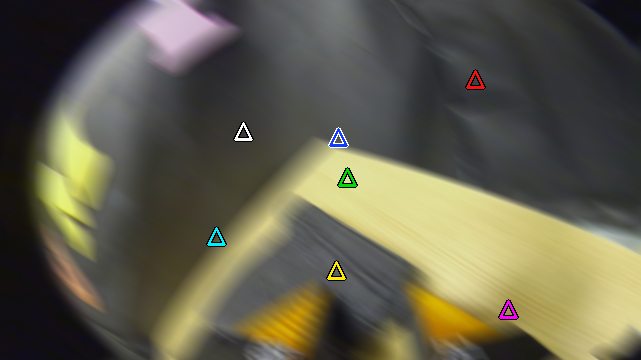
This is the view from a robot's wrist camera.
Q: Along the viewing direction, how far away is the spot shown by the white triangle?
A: 39 cm
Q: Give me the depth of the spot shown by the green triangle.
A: 29 cm
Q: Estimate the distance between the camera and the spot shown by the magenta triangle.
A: 6 cm
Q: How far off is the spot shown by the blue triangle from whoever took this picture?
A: 46 cm
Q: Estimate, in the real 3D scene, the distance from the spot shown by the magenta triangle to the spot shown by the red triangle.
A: 58 cm
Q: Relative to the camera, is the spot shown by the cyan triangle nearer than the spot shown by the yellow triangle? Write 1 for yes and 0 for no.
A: 0
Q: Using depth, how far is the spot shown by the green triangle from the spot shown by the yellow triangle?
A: 16 cm
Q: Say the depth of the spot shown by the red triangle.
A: 40 cm
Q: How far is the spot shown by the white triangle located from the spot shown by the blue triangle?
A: 20 cm
